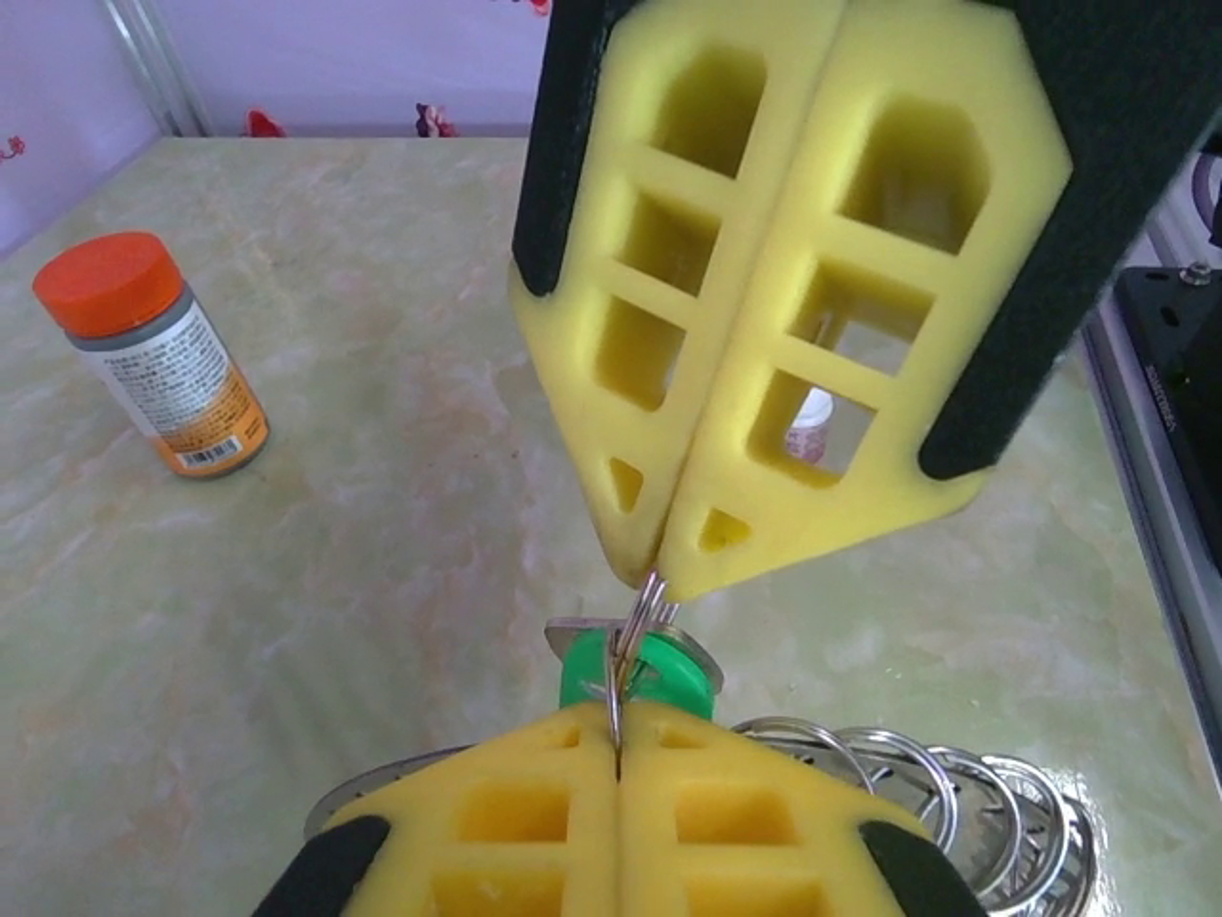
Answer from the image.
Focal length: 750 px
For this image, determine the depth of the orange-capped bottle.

I'd say 29.7 centimeters.

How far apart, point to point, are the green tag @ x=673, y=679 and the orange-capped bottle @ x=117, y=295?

Roughly 30.1 centimeters in a straight line.

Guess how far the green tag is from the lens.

9.9 centimeters, roughly.

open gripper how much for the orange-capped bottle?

Looks like 5.0 centimeters.

